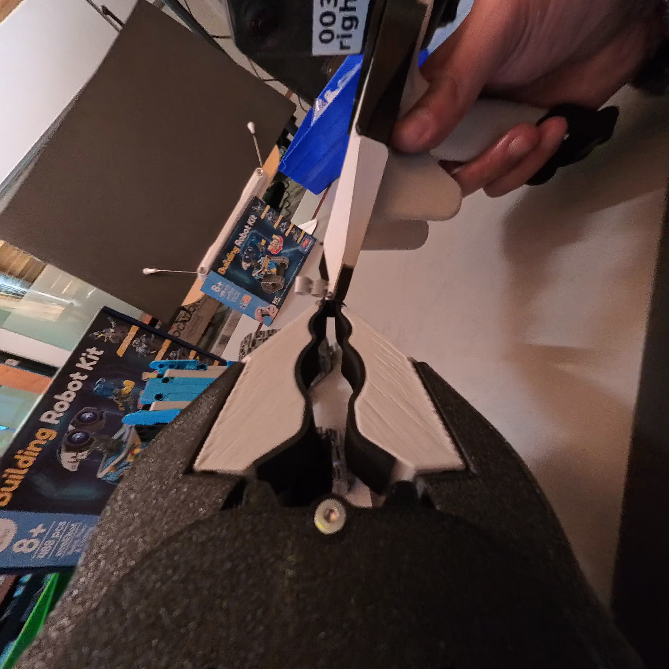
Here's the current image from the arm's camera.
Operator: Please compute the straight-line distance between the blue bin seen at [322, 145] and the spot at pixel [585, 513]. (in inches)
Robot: Roughly 24.2 inches.
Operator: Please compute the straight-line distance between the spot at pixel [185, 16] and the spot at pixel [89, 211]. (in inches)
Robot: Roughly 20.2 inches.
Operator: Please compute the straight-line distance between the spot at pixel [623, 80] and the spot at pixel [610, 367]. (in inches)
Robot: Roughly 5.7 inches.
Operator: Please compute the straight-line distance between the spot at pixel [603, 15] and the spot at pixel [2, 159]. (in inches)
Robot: Roughly 170.6 inches.
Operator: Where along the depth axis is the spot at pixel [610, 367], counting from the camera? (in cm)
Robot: 12.8 centimetres, roughly.
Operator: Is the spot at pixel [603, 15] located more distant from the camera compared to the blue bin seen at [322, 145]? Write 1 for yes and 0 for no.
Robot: 0
